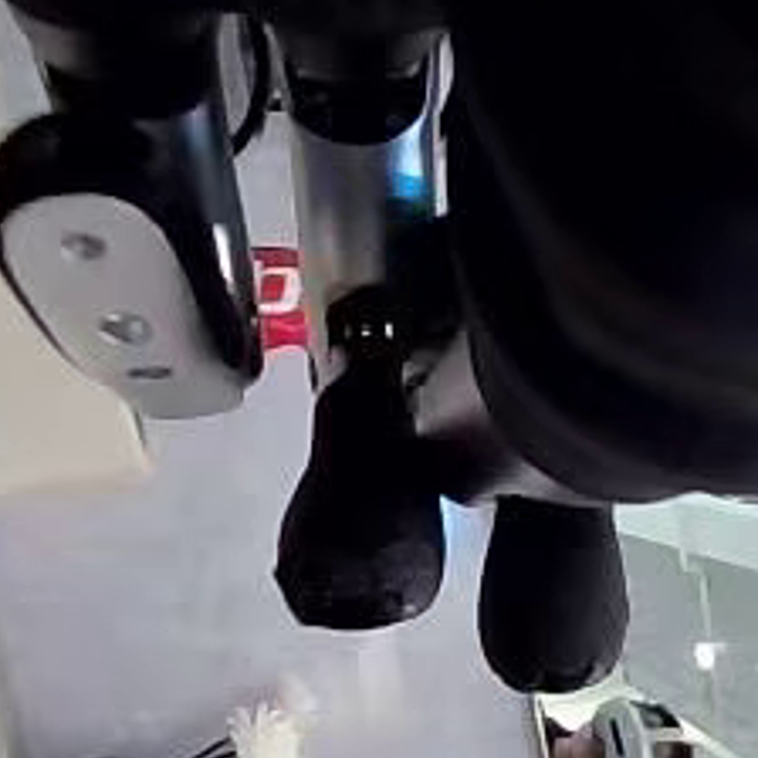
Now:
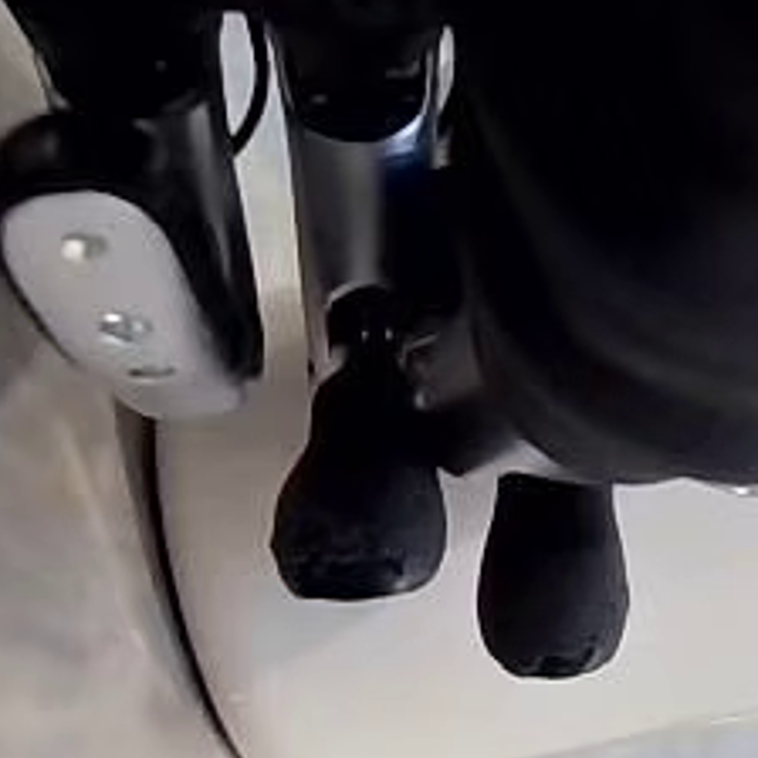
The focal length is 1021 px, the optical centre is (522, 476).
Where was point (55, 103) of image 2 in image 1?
on the gripper
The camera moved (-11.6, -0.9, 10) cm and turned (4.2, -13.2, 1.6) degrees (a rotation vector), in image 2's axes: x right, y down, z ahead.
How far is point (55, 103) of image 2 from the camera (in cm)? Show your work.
Match in image 1: it moves with the camera, so can't triangulate
Depth by eye ≈ 7.6 cm
